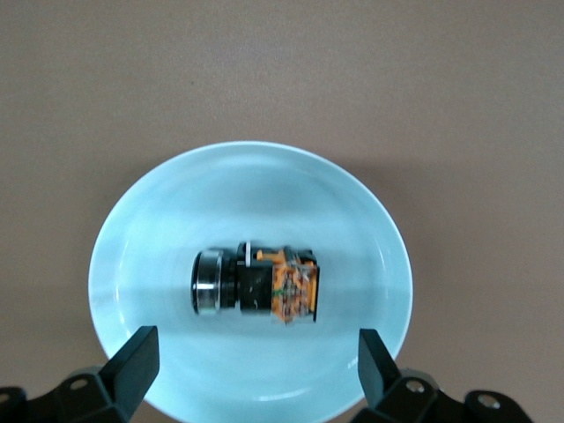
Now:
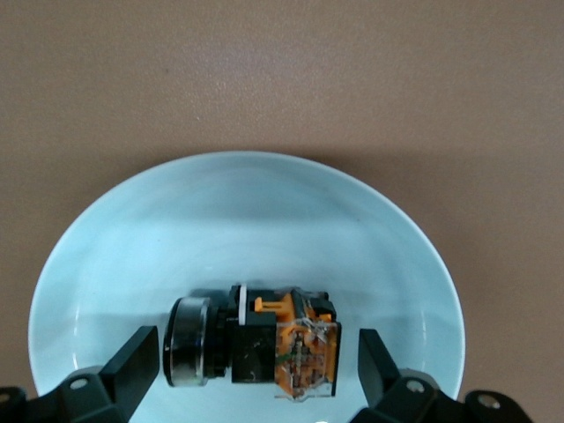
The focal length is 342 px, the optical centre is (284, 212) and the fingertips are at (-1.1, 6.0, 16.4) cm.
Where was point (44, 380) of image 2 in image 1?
[98, 315]
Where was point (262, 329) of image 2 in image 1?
[263, 270]
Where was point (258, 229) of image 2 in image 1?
[260, 204]
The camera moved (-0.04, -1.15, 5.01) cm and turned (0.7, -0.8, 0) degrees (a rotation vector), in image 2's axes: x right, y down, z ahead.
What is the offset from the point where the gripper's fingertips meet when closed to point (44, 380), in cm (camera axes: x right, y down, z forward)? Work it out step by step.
In image 1: (98, 315)
Lens distortion: small
Without the rotation = (98, 315) rotated by (-0.7, 0.8, 0) degrees = (103, 319)
Shift in y = 319 - 380 = -61 px
Pixels from centre = 319 - 212 = 107 px
Depth = (focal length * move down - pixels from centre * move ahead) / shift = (342 * (-1.15) - 107 * 5.01) / (-61) = (-393.3 - 536.07) / (-61) = -929.37 / (-61) = 15.2 cm
Right of the camera = (x - centre x) * depth / focal length = (44 - 284) * 15.2 / 342 = -10.7 cm
Down from the camera = (y - centre y) * depth / focal length = (380 - 212) * 15.2 / 342 = 7.5 cm
Offset = (right, down, depth) - fingertips = (-10.7, 7.5, 15.2) - (-1.1, 6.0, 16.4) = (-9.6, 1.5, -1.2) cm
Is that point where the fingertips would close? no
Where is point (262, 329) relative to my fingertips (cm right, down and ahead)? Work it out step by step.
In image 1: (263, 270)
Lens distortion: small
Without the rotation = (263, 270) rotated by (-0.7, 0.8, 0) degrees = (268, 274)
Shift in y = 274 - 329 = -55 px
Pixels from centre = 274 - 212 = 62 px
Depth = (focal length * move down - pixels from centre * move ahead) / shift = (342 * (-1.15) - 62 * 5.01) / (-55) = (-393.3 - 310.62) / (-55) = -703.92 / (-55) = 12.8 cm
Right of the camera = (x - centre x) * depth / focal length = (262 - 284) * 12.8 / 342 = -0.8 cm
Down from the camera = (y - centre y) * depth / focal length = (329 - 212) * 12.8 / 342 = 4.4 cm
Offset = (right, down, depth) - fingertips = (-0.8, 4.4, 12.8) - (-1.1, 6.0, 16.4) = (0.3, -1.6, -3.6) cm
Is that point where the fingertips would close? no
